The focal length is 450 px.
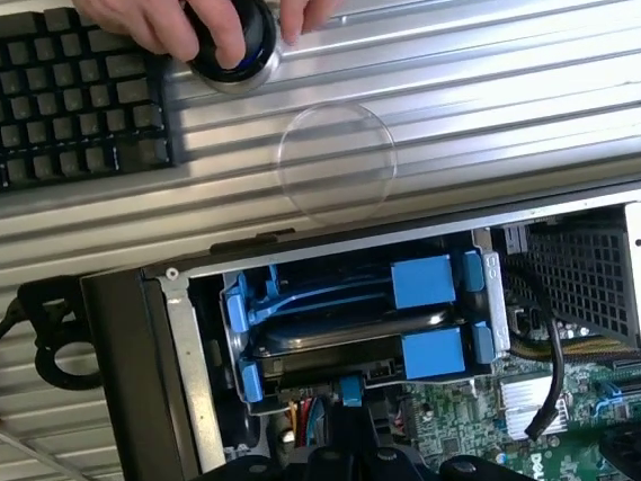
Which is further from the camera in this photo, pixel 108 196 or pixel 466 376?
pixel 108 196

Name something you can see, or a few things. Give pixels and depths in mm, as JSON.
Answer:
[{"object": "keyboard", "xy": [59, 101], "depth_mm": 321}, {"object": "disk", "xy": [329, 343], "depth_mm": 203}]

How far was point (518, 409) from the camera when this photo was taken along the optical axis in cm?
33.1

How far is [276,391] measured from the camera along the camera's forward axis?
0.197 meters

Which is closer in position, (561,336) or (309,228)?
(561,336)

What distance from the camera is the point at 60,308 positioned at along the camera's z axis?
321mm

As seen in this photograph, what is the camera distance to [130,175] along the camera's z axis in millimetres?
354

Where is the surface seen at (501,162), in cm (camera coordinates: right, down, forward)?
(14.5, -6.2, 35.6)

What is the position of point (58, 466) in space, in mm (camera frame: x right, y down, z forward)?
(-223, 192, 364)

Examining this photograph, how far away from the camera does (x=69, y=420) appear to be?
1.201 feet

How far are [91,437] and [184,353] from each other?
259mm

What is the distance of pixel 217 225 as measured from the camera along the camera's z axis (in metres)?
0.357

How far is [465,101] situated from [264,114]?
16.0 centimetres

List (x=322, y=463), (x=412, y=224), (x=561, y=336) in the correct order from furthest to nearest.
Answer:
(x=561, y=336) > (x=412, y=224) > (x=322, y=463)

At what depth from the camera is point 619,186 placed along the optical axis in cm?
18.3

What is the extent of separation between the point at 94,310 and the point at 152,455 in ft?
0.217

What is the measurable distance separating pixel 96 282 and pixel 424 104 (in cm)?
27.6

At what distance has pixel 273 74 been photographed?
1.155 feet
